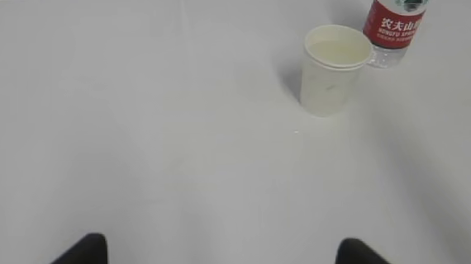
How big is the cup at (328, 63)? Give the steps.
Physical size: about 10.0 cm
Opposite edges: (305, 108), (348, 27)
Apparent size = sqrt((348 - 305)^2 + (108 - 27)^2) = 92 px
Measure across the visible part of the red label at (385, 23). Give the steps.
Physical size: about 5.8 cm
Opposite edges: (368, 17), (414, 33)
Apparent size = sqrt((414 - 368)^2 + (33 - 17)^2) = 49 px
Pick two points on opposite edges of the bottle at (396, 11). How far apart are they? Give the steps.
Physical size: about 5.8 cm
Opposite edges: (373, 3), (420, 20)
Apparent size = sqrt((420 - 373)^2 + (20 - 3)^2) = 50 px
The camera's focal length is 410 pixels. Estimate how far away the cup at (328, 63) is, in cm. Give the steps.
Depth = focal length * physical size / apparent size = 410 * 10.0 / 92 = 44.6 cm
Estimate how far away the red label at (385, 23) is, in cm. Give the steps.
Depth = focal length * physical size / apparent size = 410 * 5.8 / 49 = 48.5 cm
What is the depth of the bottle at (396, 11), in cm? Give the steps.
Depth = focal length * physical size / apparent size = 410 * 5.8 / 50 = 47.6 cm
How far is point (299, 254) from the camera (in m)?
0.37
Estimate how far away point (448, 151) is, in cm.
44.8
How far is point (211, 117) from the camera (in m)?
0.48
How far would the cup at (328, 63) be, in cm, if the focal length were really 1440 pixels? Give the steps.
Depth = focal length * physical size / apparent size = 1440 * 10.0 / 92 = 156.5 cm
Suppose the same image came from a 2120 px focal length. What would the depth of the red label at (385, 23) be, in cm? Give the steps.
Depth = focal length * physical size / apparent size = 2120 * 5.8 / 49 = 250.9 cm
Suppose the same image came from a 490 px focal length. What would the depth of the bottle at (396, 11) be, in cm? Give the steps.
Depth = focal length * physical size / apparent size = 490 * 5.8 / 50 = 56.8 cm
